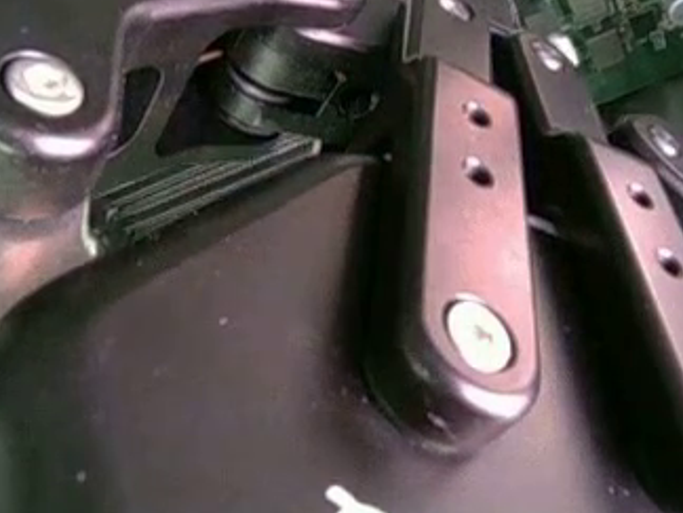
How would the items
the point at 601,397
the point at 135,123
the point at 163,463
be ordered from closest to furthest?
the point at 163,463 < the point at 601,397 < the point at 135,123

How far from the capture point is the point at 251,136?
0.361 ft

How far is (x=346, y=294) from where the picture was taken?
0.224 ft

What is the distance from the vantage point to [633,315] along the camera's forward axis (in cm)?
7.6

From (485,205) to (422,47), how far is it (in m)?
0.028

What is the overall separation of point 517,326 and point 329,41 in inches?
2.04

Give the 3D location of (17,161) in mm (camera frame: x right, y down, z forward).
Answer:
(-25, -7, 65)

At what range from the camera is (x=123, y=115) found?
0.095 metres

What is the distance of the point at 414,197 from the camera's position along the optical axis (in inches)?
2.86

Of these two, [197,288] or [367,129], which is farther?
[367,129]

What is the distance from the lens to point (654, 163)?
10.7 centimetres

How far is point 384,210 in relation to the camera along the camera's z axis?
76 millimetres

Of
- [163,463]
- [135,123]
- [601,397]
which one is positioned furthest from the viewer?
[135,123]

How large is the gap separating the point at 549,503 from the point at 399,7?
0.073m

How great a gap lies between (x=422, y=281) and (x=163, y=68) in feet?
0.146

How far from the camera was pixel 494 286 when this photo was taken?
6.8cm

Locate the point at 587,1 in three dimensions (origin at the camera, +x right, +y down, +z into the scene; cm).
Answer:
(5.8, -6.0, 19.4)

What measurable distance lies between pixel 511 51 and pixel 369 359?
0.065m

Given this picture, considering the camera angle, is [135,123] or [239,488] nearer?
[239,488]

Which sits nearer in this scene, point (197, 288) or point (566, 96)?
point (197, 288)

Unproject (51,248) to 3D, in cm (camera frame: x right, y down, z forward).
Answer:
(-2.4, -0.1, 7.1)

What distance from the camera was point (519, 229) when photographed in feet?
0.250
